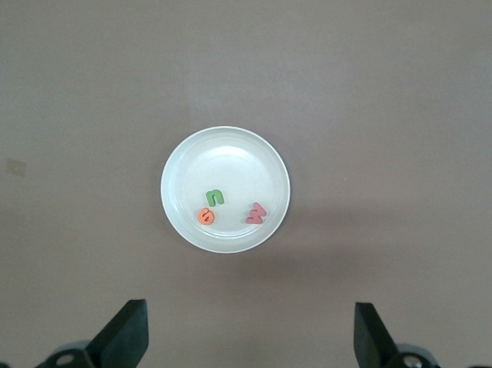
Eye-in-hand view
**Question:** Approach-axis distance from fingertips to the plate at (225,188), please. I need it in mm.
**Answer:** 404 mm from the fingertips.

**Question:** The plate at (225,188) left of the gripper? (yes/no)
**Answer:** Yes

